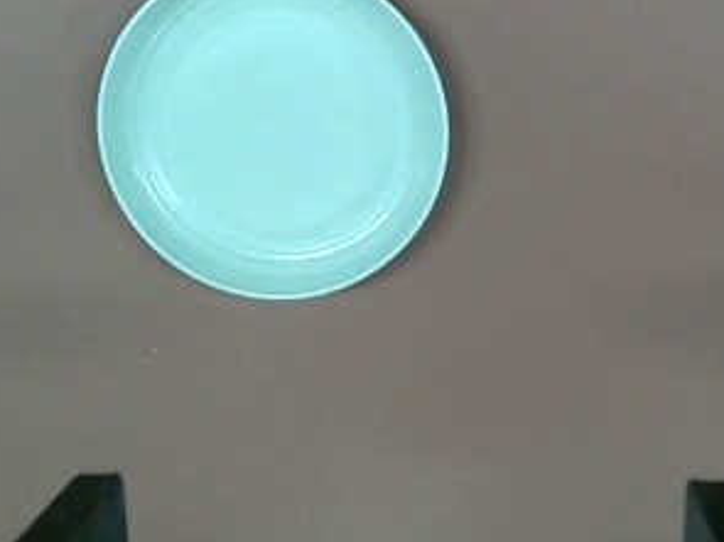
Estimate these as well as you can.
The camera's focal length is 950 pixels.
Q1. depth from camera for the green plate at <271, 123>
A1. Estimated at 55.9cm.

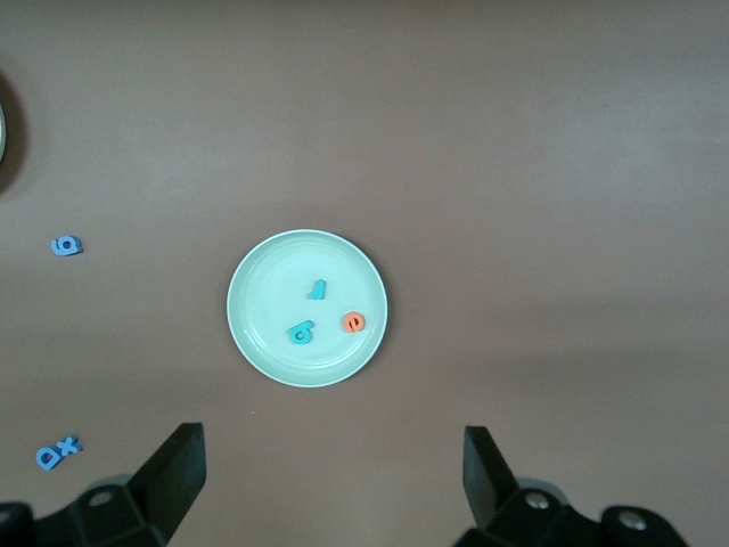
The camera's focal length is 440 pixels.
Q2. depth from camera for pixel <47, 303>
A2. Estimated at 58.2cm.

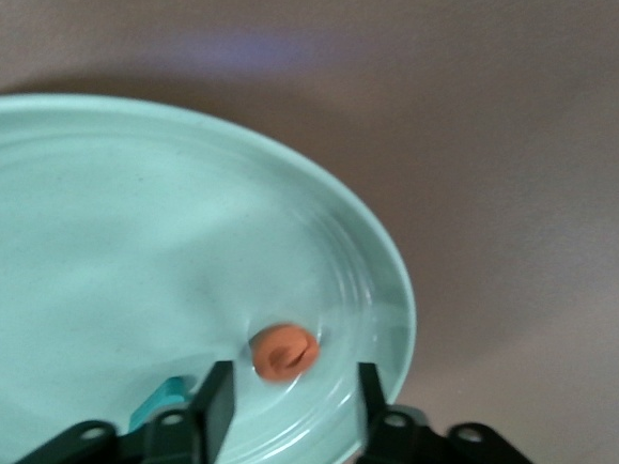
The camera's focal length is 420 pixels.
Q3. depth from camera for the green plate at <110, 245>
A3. Estimated at 13.4cm.

